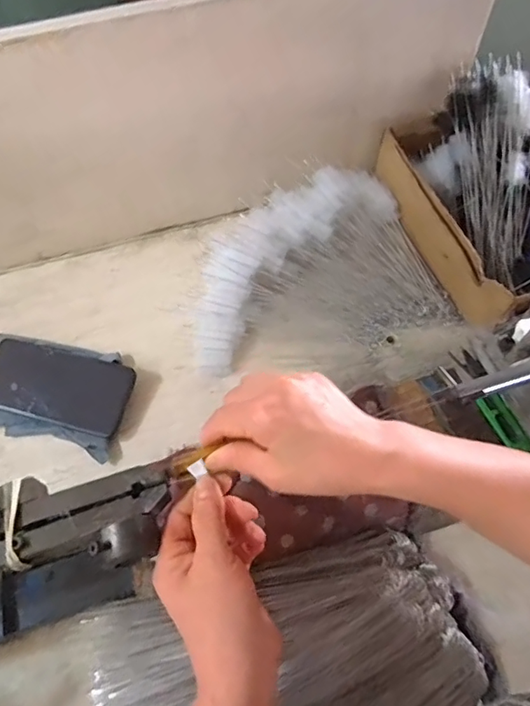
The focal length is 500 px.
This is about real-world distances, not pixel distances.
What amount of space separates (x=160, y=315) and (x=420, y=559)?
364 millimetres

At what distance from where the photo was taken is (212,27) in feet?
1.575

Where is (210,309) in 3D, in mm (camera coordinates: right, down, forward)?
(-62, -50, 565)

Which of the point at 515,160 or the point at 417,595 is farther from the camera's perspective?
the point at 515,160

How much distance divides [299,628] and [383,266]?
39.5cm

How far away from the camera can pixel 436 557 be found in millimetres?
480

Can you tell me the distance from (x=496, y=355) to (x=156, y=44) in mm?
430

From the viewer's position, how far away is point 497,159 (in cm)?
60.9

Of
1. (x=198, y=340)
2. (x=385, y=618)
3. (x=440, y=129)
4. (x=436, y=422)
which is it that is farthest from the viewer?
(x=440, y=129)

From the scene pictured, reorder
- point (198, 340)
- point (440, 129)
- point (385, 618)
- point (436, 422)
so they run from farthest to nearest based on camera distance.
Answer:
point (440, 129)
point (198, 340)
point (436, 422)
point (385, 618)

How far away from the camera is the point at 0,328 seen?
0.593 metres

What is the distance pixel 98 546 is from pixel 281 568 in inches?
6.72

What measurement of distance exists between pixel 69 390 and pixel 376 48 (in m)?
0.515

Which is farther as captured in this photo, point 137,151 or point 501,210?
point 501,210

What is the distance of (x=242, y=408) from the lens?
0.324 meters

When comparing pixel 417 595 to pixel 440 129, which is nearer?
pixel 417 595

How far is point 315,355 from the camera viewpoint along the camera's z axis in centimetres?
58.2

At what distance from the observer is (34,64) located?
1.414 feet

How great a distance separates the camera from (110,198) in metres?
0.579

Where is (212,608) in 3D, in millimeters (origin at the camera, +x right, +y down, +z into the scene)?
(-31, 149, 304)

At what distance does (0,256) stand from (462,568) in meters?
0.619

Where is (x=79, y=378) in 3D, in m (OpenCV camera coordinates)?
(-0.200, 0.027, 0.539)

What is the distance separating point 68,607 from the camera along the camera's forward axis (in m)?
0.424
